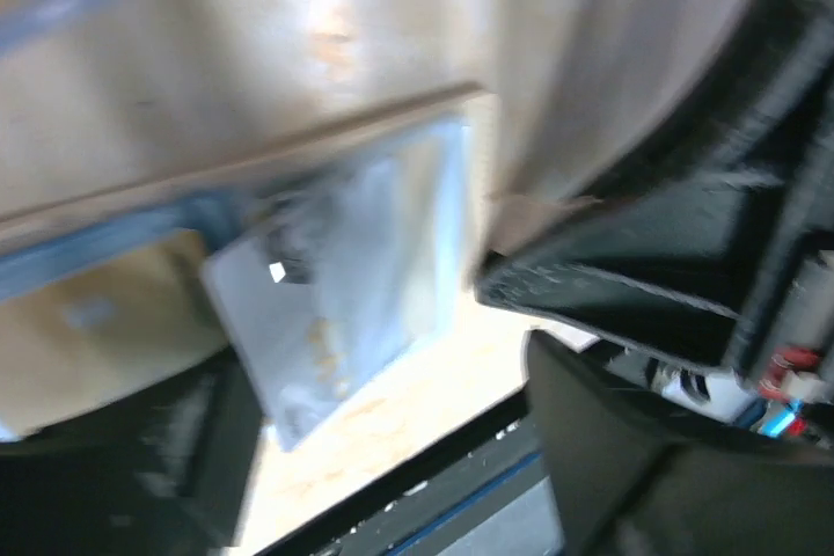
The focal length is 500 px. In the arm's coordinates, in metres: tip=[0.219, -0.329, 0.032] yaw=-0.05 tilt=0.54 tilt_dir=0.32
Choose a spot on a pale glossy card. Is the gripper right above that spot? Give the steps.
Pale glossy card: at (359, 278)
Spot straight below the gripper: (369, 308)
Error right in the picture ≈ -0.003 m
Error up in the picture ≈ 0.014 m
Picture right, in the arm's axes = (cos(yaw), sin(yaw)) = (cos(-0.05), sin(-0.05)) = (0.999, -0.050)
Picture up, in the arm's axes = (-sin(yaw), cos(yaw)) = (0.050, 0.999)
Move = error right × picture right + error up × picture up = -0.003 × (0.999, -0.050) + 0.014 × (0.050, 0.999) = (-0.002, 0.014) m
Target = tip + move = (0.219, -0.329) + (-0.002, 0.014) = (0.217, -0.315) m
Distance to move = √((-0.002)² + 0.014²) = 0.014 m
Lined up (within 0.02 m)? 0.014 < 0.02, so yes
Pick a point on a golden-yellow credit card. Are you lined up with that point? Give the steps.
Golden-yellow credit card: at (46, 348)
Spot straight below the gripper: (369, 308)
Error right in the picture ≈ -0.084 m
Error up in the picture ≈ 0.020 m, after correcting for the viewing angle (in raw pixels, the point is below the landing spot)
Picture right, in the arm's axes = (cos(yaw), sin(yaw)) = (cos(-0.05), sin(-0.05)) = (0.999, -0.050)
Picture up, in the arm's axes = (-sin(yaw), cos(yaw)) = (0.050, 0.999)
Move = error right × picture right + error up × picture up = -0.084 × (0.999, -0.050) + 0.020 × (0.050, 0.999) = (-0.083, 0.024) m
Target = tip + move = (0.219, -0.329) + (-0.083, 0.024) = (0.136, -0.305) m
Distance to move = √((-0.083)² + 0.024²) = 0.086 m
Lined up (within 0.02 m)? 0.086 ≥ 0.02, so no
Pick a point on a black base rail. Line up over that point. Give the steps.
Black base rail: at (417, 463)
Spot straight below the gripper: (369, 308)
Error right in the picture ≈ 0.033 m
Error up in the picture ≈ -0.144 m
Picture right, in the arm's axes = (cos(yaw), sin(yaw)) = (cos(-0.05), sin(-0.05)) = (0.999, -0.050)
Picture up, in the arm's axes = (-sin(yaw), cos(yaw)) = (0.050, 0.999)
Move = error right × picture right + error up × picture up = 0.033 × (0.999, -0.050) + (-0.144) × (0.050, 0.999) = (0.026, -0.146) m
Target = tip + move = (0.219, -0.329) + (0.026, -0.146) = (0.245, -0.475) m
Distance to move = √(0.026² + (-0.146)²) = 0.148 m
Lined up to begin with (within 0.02 m)? 0.148 ≥ 0.02, so no
